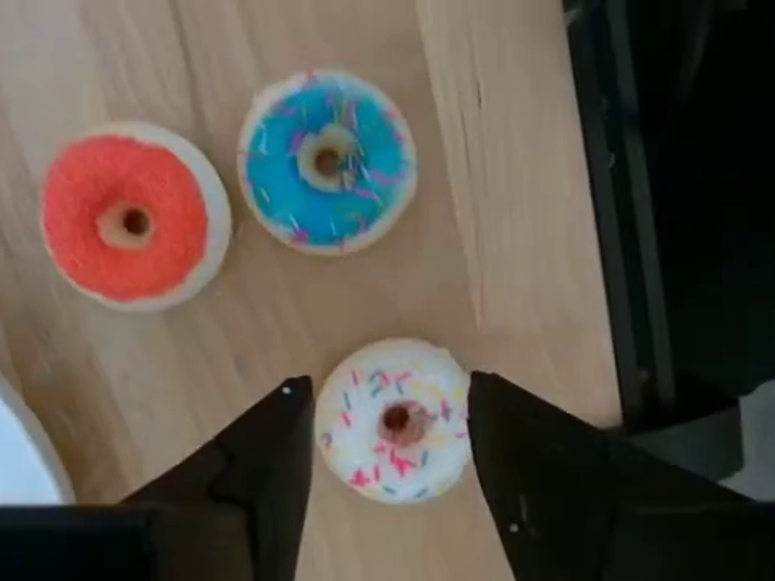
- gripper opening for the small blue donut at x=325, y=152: 5 cm
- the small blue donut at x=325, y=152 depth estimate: 14 cm
